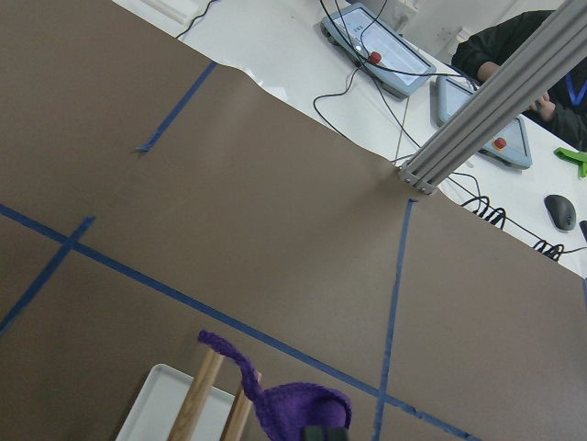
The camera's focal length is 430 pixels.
what depth is pixel <531, 250> at
Answer in inches. It's roughly 31.9 inches from the lens.
Pixel <429, 254> is how far from the camera, in inches? It's about 27.1 inches away.
Pixel <487, 110> to pixel <531, 250>, how far, in inches? It's about 13.3 inches.
For this photo, is pixel <576, 30> or pixel <487, 110> closer to the camera? Pixel <576, 30> is nearer the lens.
